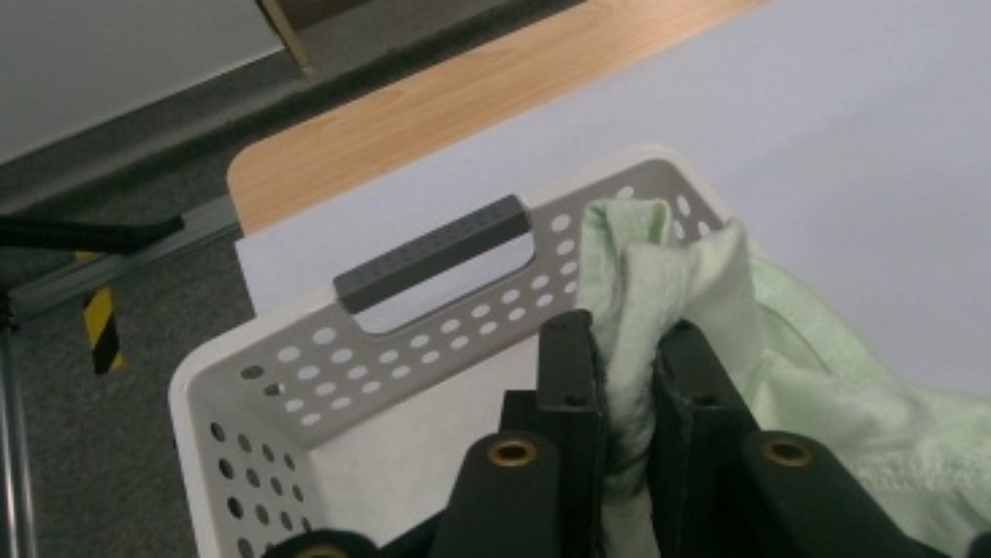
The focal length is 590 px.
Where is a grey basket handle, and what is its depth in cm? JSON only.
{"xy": [461, 239], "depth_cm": 22.3}
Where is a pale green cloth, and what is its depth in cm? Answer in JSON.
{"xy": [940, 453], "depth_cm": 9.7}
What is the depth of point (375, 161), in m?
0.382
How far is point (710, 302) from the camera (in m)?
0.107
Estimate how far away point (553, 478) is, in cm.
6.6
